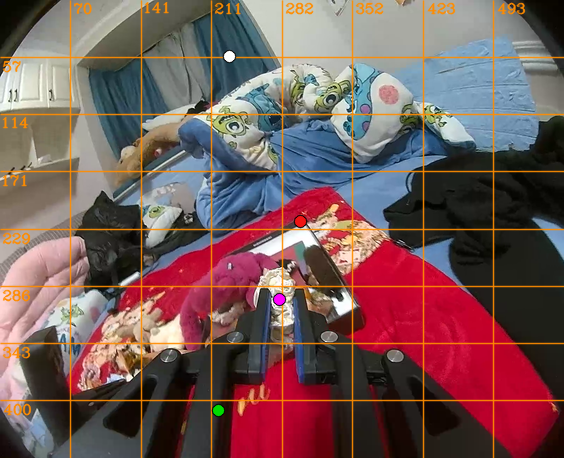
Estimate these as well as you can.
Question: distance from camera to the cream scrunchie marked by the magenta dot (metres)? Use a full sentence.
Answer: The camera's distance to the cream scrunchie marked by the magenta dot comes out to 0.109m.

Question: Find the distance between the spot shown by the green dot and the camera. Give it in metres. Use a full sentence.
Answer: From where the picture was taken, the spot shown by the green dot is about 0.043m away.

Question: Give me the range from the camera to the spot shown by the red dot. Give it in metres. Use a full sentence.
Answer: Measured from the camera, the spot shown by the red dot is 0.495m away.

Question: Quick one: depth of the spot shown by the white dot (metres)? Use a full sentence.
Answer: The camera's distance to the spot shown by the white dot comes out to 1.399m.

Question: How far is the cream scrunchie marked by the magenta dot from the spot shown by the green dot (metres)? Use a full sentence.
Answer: The estimated distance from the spot shown by the green dot to the cream scrunchie marked by the magenta dot is 0.069m.

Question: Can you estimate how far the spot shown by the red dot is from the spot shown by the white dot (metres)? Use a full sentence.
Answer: The distance from the spot shown by the white dot to the spot shown by the red dot is 1.907m.

